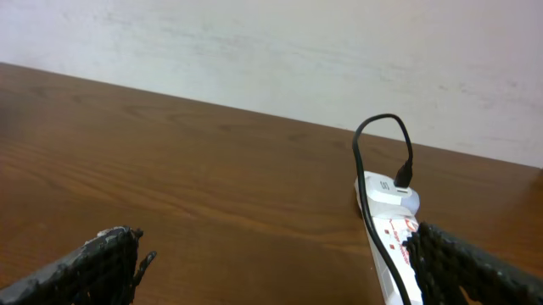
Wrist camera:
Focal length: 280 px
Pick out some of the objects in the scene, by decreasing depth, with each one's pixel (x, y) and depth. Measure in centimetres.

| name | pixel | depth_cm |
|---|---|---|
| black usb cable | [403, 178] | 34.1 |
| white power strip | [393, 210] | 32.4 |

